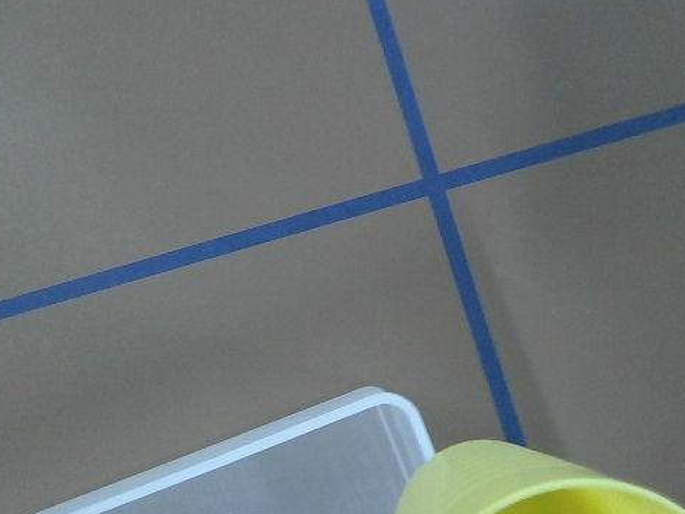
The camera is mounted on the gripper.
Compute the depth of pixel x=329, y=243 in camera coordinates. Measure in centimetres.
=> approximately 36.7 cm
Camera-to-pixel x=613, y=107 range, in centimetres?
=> approximately 37.0 cm
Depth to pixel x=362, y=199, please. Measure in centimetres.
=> approximately 36.9 cm
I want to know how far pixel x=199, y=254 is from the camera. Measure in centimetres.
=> approximately 36.7 cm
